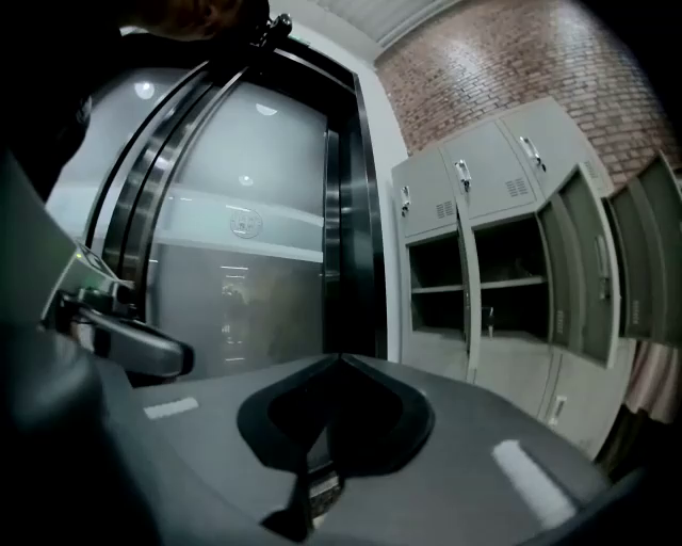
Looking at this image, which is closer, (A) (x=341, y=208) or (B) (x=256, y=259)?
(B) (x=256, y=259)

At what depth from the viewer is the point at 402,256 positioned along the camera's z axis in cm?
73.0

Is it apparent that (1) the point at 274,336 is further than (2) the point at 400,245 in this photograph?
No

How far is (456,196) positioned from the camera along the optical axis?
0.53 m

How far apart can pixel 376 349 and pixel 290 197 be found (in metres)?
0.75

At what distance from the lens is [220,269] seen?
0.50 metres

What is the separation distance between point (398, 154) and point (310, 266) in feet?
3.54

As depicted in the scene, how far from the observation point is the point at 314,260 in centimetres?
73.0

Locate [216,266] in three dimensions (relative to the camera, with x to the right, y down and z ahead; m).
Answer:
(-0.448, -0.020, 0.491)

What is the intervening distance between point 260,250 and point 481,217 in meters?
0.84

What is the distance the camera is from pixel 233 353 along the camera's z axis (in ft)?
1.58

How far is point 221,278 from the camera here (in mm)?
496

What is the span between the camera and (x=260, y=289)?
0.57 metres

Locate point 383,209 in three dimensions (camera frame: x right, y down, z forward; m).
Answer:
(0.197, -0.300, 0.736)

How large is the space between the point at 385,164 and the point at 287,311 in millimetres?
962

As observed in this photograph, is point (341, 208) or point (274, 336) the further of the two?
point (341, 208)

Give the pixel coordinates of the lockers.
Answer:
[501,256]

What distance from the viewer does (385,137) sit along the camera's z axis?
957mm
